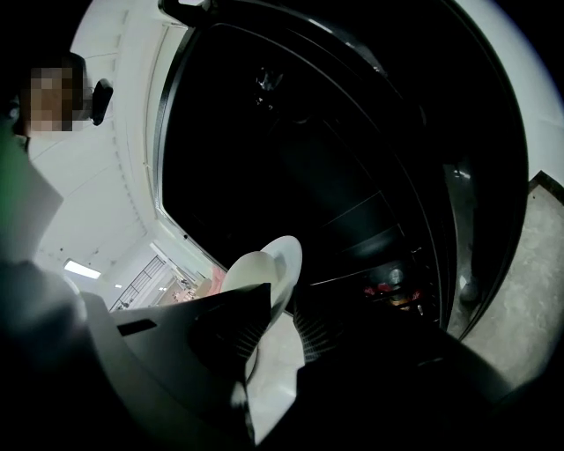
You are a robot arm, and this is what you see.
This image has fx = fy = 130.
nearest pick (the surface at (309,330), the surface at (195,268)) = the surface at (309,330)
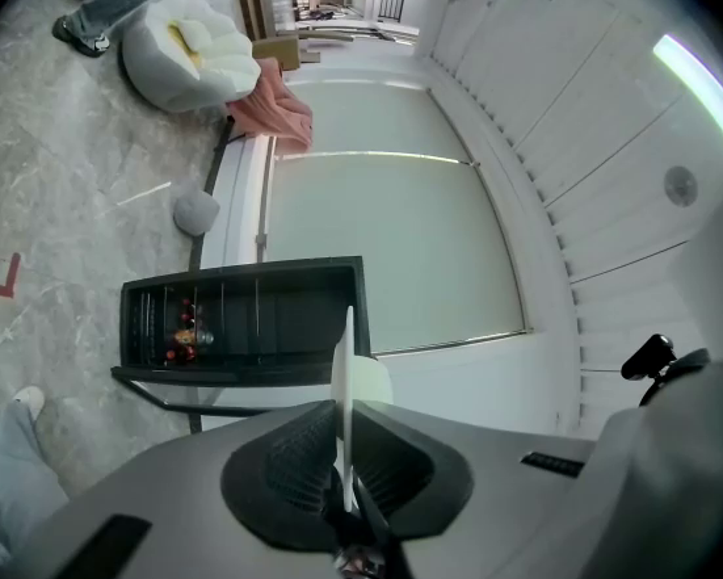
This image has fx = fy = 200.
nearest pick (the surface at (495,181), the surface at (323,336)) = the surface at (323,336)
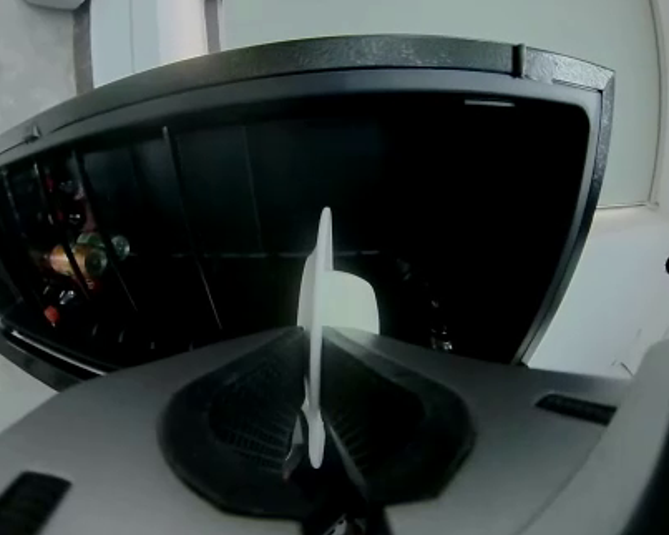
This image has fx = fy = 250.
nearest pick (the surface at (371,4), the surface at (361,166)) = the surface at (361,166)
